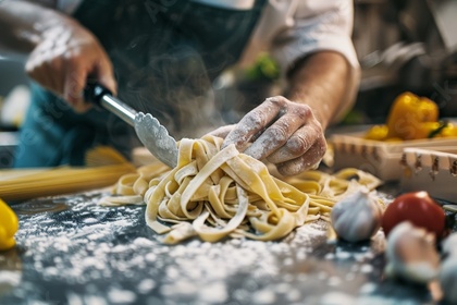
In this picture, how far from the camera is the red tomato @ 415,212? A rough figure will do.
Answer: 0.95 metres
How long do you think the fresh fettuccine pasta is? A rough figure will do.
Answer: 0.36 metres
What's the end-to-end length of the red tomato @ 415,212? A rough figure will do.
Answer: 0.07 metres
